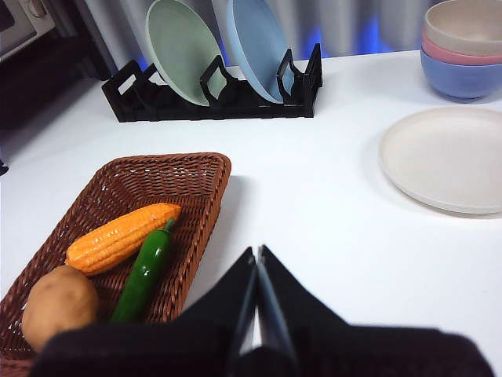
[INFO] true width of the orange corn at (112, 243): 2 inches.
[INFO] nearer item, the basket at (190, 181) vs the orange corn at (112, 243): The orange corn.
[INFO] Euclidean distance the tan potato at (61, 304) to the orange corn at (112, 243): 3 inches.
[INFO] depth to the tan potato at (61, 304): 13 inches.
